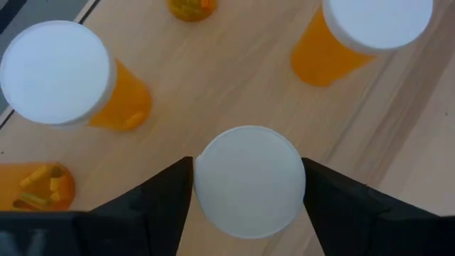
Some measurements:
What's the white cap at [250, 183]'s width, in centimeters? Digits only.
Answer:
4.3
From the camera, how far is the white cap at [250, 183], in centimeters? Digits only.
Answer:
8.8
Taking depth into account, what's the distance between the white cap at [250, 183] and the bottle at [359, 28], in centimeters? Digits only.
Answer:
7.7
